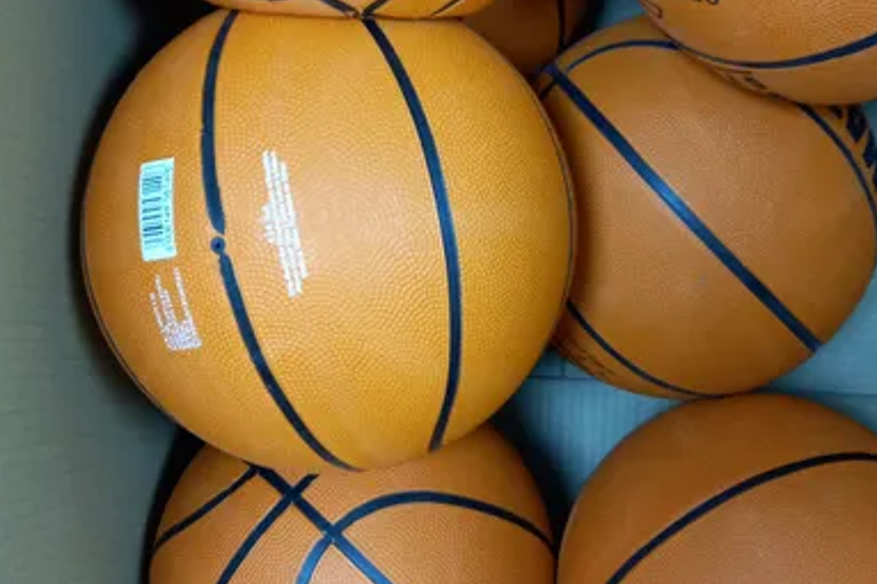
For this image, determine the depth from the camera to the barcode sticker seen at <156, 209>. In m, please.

Around 0.785 m

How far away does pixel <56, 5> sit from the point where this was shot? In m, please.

Around 0.856 m

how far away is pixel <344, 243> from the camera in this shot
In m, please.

Around 0.763 m

